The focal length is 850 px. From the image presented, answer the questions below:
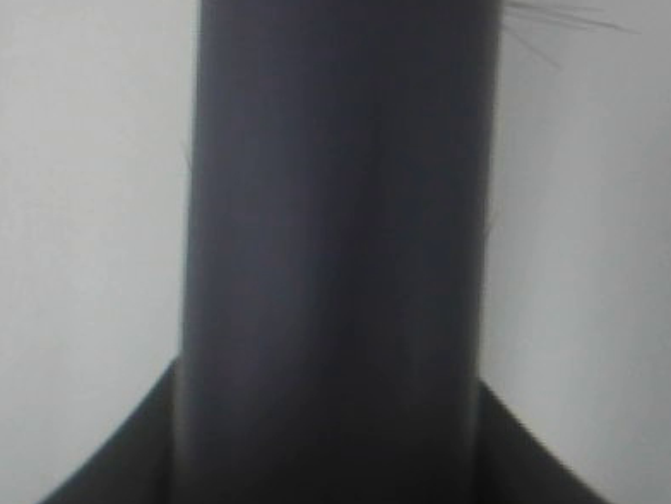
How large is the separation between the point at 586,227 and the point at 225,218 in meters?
0.215

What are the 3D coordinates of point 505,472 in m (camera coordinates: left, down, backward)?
(-0.017, 0.022, -0.088)

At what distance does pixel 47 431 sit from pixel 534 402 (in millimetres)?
164

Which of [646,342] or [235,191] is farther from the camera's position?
[646,342]

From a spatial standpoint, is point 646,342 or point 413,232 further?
point 646,342

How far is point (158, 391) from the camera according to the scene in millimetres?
105

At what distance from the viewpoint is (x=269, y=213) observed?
0.303ft

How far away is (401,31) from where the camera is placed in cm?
9.3

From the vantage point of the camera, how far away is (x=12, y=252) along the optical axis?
0.269 m

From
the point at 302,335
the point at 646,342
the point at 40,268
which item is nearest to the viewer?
the point at 302,335

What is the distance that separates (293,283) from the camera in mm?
92

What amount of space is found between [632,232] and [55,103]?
191 mm

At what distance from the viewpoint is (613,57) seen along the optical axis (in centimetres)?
27.4

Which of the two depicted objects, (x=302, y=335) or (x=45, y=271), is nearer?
(x=302, y=335)

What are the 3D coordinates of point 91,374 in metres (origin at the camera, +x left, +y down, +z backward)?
(0.080, 0.040, -0.282)

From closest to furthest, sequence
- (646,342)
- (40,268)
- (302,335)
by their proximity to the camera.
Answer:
(302,335), (40,268), (646,342)

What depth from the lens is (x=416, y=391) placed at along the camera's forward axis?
0.312 ft

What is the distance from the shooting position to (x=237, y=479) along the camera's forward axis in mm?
92

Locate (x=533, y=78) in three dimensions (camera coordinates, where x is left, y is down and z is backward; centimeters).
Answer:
(-6.3, -5.6, -27.2)

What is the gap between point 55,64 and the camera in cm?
25.7

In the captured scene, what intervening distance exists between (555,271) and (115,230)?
5.71 inches

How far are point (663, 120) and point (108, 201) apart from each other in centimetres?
18.0

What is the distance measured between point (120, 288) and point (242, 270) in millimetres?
192
